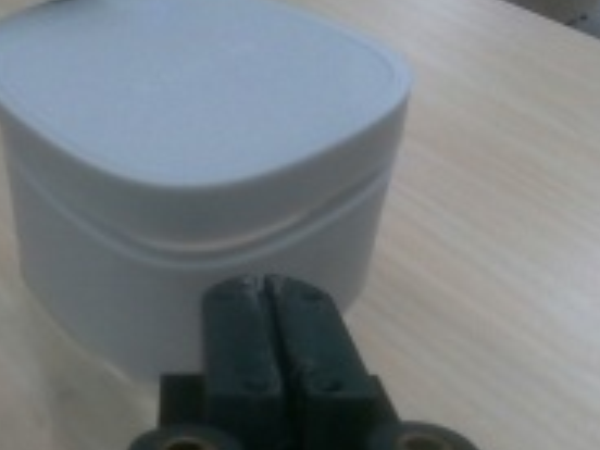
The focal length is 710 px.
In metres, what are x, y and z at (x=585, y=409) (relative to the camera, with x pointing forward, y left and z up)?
(0.246, -0.093, -0.062)

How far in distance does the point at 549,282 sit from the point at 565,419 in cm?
6.8

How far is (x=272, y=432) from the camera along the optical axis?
0.079 meters

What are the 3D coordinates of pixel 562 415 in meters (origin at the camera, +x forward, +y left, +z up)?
(0.243, -0.085, -0.063)

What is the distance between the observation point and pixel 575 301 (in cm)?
28.9

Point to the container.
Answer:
(190, 125)

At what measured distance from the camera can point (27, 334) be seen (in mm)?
232

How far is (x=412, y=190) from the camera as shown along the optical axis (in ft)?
1.079

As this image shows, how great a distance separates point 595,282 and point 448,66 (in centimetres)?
17.3

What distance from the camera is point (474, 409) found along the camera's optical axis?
23.8 cm

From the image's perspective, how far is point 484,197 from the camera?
1.095 ft

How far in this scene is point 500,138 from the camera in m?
0.375

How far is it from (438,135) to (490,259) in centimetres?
9.0

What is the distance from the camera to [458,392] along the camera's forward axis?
243 mm
